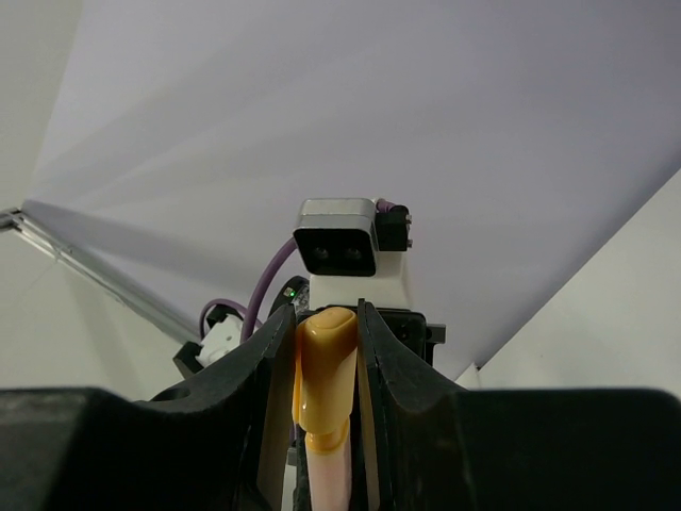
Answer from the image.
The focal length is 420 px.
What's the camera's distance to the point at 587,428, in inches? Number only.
1.3
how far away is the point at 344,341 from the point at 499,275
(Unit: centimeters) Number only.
64.3
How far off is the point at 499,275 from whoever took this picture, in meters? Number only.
0.720
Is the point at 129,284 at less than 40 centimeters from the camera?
nope
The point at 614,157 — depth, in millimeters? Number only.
616
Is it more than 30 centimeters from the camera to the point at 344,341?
nope
